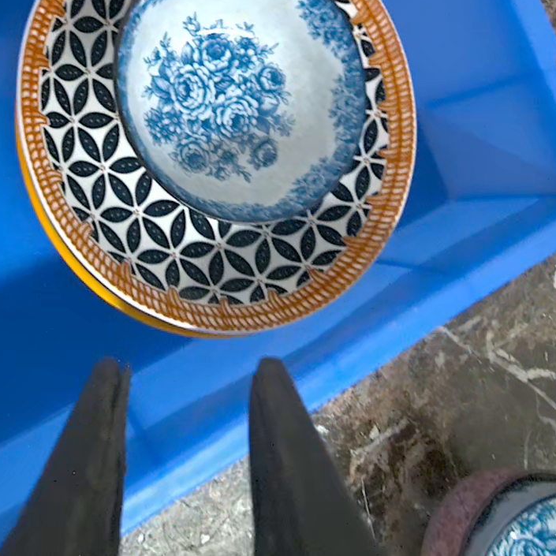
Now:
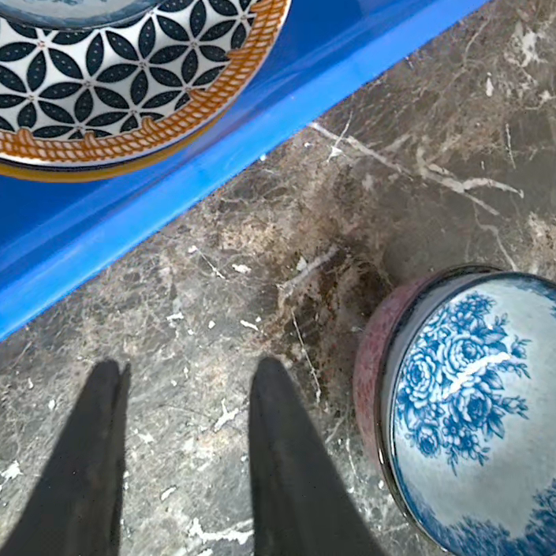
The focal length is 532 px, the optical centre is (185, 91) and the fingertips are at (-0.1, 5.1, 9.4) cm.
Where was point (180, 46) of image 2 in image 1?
[300, 221]
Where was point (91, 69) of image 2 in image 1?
[222, 232]
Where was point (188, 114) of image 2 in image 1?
[310, 295]
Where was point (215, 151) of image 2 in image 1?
[350, 354]
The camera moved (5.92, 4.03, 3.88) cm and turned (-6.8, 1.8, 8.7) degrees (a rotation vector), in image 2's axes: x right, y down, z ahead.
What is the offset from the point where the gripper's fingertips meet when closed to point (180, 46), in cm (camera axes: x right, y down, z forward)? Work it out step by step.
Same point in image 1: (300, 221)
Lens distortion: small
With the camera's turn undone = (300, 221) rotated by (6.8, -1.8, -8.7) degrees = (294, 138)
Disparity in x = 294 - 180 = 114 px
Pixels from centre = 294 - 185 = 109 px
Depth = (focal length × move right - pixels from centre × move ahead) / disparity = (532 × 5.92 - 109 × 3.88) / 114 = (3149.44 - 422.92) / 114 = 2726.52 / 114 = 23.9 cm
Right of the camera = (x - centre x) × depth / focal length = (180 - 185) × 23.9 / 532 = -0.2 cm
Down from the camera = (y - centre y) × depth / focal length = (46 - 91) × 23.9 / 532 = -2.0 cm
From the fingertips = (right, down, depth) - fingertips = (-0.2, -2.0, 23.9) - (-0.1, 5.1, 9.4) = (-0.1, -7.1, 14.5) cm
Would closing now pinch that exact spot? no
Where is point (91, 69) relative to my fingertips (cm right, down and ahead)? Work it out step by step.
Same point in image 1: (222, 232)
Lens distortion: small
With the camera's turn undone = (222, 232) rotated by (6.8, -1.8, -8.7) degrees = (220, 160)
Disparity in x = 220 - 91 = 129 px
Pixels from centre = 220 - 185 = 35 px
Depth = (focal length × move right - pixels from centre × move ahead) / disparity = (532 × 5.92 - 35 × 3.88) / 129 = (3149.44 - 135.8) / 129 = 3013.64 / 129 = 23.4 cm
Right of the camera = (x - centre x) × depth / focal length = (91 - 185) × 23.4 / 532 = -4.1 cm
Down from the camera = (y - centre y) × depth / focal length = (69 - 91) × 23.4 / 532 = -1.0 cm
From the fingertips = (right, down, depth) - fingertips = (-4.1, -1.0, 23.4) - (-0.1, 5.1, 9.4) = (-4.0, -6.1, 14.0) cm
Would closing now pinch that exact spot? no
